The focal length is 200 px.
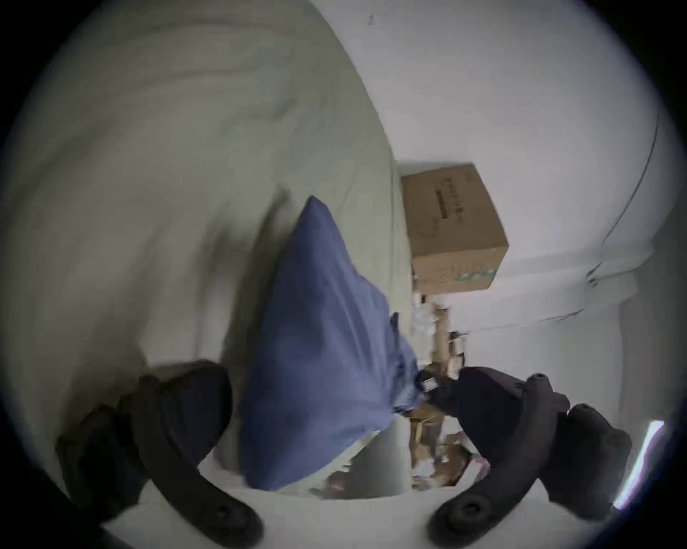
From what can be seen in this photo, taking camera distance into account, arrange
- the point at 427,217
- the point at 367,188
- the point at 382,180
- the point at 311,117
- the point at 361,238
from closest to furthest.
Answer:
the point at 311,117 → the point at 361,238 → the point at 367,188 → the point at 382,180 → the point at 427,217

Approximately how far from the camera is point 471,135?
0.813m

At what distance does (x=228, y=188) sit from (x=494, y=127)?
1330mm

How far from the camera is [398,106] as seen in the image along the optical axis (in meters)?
0.749

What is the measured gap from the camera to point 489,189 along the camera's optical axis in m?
1.121

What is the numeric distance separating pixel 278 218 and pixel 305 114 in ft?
0.412

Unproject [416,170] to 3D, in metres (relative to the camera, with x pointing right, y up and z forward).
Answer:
(0.453, 0.652, 1.106)

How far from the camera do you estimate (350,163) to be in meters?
0.256

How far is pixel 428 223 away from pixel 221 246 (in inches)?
39.12

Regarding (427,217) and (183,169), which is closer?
(183,169)

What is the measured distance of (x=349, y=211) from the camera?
23.1 cm

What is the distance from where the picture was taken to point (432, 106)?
2.345 feet

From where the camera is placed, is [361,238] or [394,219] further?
[394,219]

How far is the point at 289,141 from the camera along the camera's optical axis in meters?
0.133

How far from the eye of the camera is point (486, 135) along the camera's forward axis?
77.4 cm

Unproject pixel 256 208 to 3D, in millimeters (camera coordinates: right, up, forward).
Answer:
(-50, 39, 106)

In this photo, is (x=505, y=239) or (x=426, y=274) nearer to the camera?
(x=505, y=239)

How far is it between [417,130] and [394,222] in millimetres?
766

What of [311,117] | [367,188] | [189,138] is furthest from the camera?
[367,188]

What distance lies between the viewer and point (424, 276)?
42.68 inches

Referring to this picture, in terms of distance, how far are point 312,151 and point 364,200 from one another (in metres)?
0.138

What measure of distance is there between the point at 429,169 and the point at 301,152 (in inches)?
47.43

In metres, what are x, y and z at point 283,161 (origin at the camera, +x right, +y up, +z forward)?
(-0.043, 0.082, 0.127)
